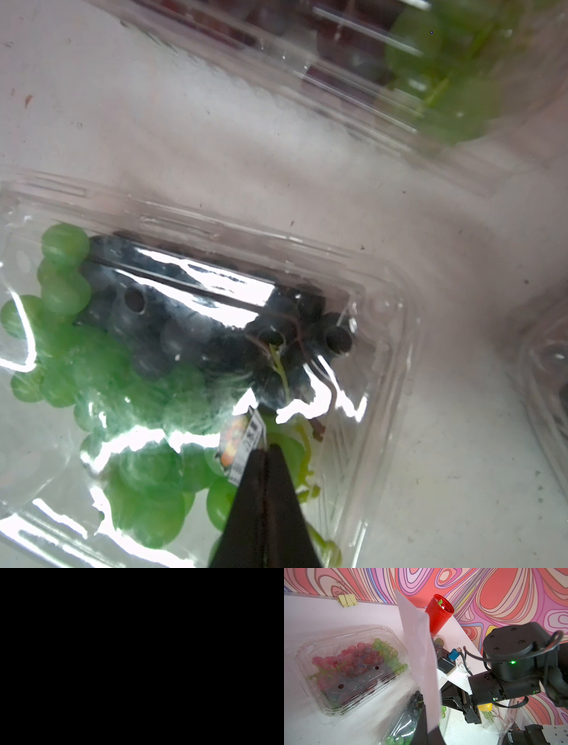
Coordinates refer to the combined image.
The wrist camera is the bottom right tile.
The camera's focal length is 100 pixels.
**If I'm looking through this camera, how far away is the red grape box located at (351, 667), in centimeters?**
22.2 cm.

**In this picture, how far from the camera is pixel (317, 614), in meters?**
0.290 m.

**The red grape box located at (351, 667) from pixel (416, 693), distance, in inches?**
6.9 in.

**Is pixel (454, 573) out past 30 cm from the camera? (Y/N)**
Y.

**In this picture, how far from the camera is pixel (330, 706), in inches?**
7.6 in.

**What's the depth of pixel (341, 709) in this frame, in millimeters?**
194 mm.

